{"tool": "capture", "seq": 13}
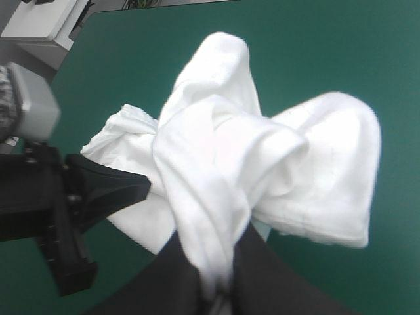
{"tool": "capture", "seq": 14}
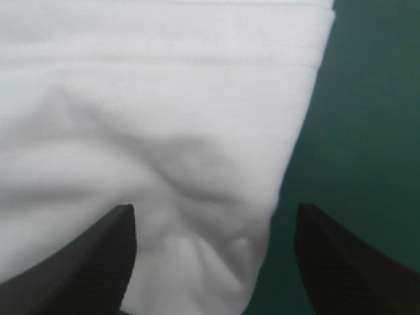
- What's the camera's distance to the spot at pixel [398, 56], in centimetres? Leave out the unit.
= 14.7
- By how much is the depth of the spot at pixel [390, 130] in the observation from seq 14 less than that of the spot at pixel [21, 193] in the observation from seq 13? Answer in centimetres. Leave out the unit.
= 5.5
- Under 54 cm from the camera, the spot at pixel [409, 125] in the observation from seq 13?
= yes
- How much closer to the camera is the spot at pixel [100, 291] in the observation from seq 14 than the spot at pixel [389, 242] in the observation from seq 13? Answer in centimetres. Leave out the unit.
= 18.7
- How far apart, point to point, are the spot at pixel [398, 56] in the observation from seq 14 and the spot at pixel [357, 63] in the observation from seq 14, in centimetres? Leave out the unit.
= 1.8
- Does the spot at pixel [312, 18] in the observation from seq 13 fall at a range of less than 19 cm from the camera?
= no
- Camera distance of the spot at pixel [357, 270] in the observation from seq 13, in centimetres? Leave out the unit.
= 28.0
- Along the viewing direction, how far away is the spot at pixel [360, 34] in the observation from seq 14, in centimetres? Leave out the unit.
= 14.5
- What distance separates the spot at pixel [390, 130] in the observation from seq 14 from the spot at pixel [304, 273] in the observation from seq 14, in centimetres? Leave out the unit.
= 8.7
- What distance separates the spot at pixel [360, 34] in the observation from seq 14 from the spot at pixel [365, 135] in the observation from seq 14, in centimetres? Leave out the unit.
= 4.7
